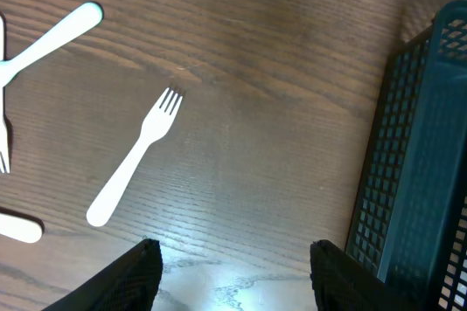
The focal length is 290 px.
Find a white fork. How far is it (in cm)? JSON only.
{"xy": [158, 120], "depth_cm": 29.1}
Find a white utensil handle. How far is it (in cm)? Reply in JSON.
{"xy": [104, 204], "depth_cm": 29.4}
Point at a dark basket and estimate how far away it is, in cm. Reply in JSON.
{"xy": [428, 240], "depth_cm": 30.8}
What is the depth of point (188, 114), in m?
0.30
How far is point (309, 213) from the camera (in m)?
0.31
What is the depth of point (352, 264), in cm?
7.3
